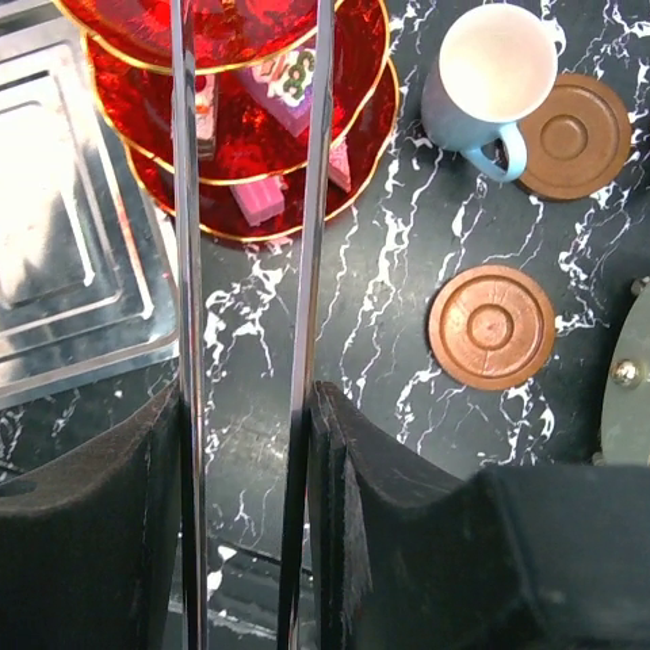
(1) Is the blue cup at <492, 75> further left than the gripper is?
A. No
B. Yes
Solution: A
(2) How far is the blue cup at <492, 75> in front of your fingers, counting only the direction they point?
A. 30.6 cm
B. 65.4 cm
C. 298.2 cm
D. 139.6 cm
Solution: A
